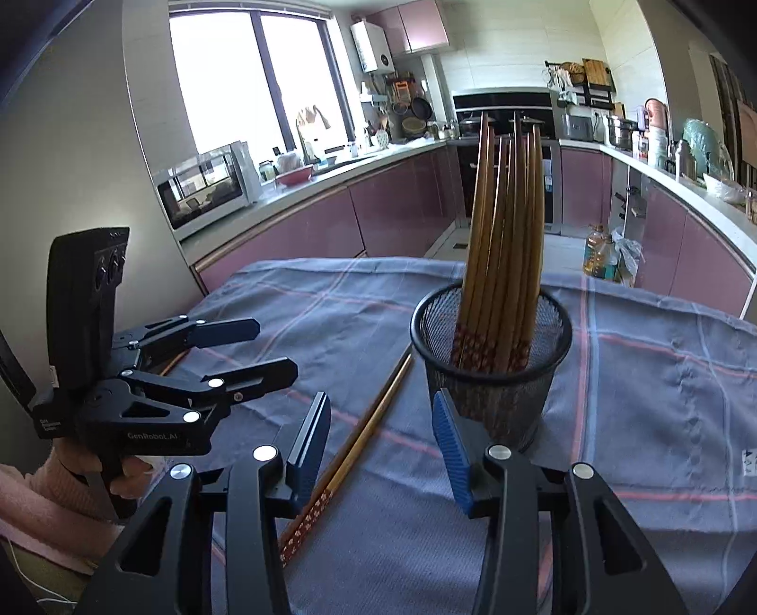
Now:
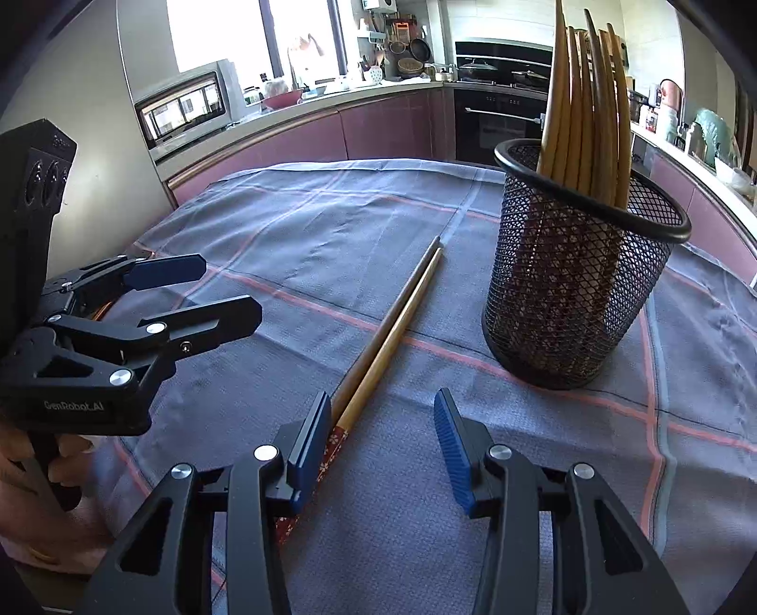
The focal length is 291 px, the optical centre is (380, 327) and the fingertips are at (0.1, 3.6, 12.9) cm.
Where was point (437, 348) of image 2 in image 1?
[398, 438]
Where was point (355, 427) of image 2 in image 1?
[340, 488]
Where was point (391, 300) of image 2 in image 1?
[370, 399]
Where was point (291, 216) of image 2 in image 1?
[301, 322]
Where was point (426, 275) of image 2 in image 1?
[399, 377]
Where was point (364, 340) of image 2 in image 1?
[349, 430]
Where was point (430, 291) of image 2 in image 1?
[400, 391]
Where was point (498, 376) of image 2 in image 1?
[438, 458]
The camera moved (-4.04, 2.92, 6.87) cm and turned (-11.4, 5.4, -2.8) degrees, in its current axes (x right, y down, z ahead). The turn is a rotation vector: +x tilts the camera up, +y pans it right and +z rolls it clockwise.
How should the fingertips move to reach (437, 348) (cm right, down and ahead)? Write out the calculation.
In image 1: (398, 438)
Lens distortion: small
Corrected for the turn = (398, 438) rotated by (11.4, -5.4, 2.8) degrees = (366, 376)
Shift in x = 366 − 437 = -71 px
Pixels from centre = 366 − 380 = -14 px
Depth = (focal length × move right − pixels from centre × move ahead) / shift = (291 × (-4.04) − (-14) × 6.87) / (-71) = (-1175.64 − (-96.18)) / (-71) = -1079.46 / (-71) = 15.2 cm
Right of the camera = (x − centre x) × depth / focal length = (437 − 380) × 15.2 / 291 = 3.0 cm
Down from the camera = (y − centre y) × depth / focal length = (348 − 327) × 15.2 / 291 = 1.1 cm
Offset = (right, down, depth) − fingertips = (3.0, 1.1, 15.2) − (0.1, 3.6, 12.9) = (2.9, -2.5, 2.3) cm
Is that point where the fingertips would close? no
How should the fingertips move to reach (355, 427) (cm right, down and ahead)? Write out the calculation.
In image 1: (340, 488)
Lens distortion: too large to triangulate
Estimated depth ≈ 12.7 cm
Right of the camera ≈ -1.2 cm
Down from the camera ≈ 4.6 cm
Offset = (right, down, depth) − fingertips = (-1.2, 4.6, 12.7) − (0.1, 3.6, 12.9) = (-1.3, 1.0, -0.2) cm
Is that point where the fingertips would close? yes
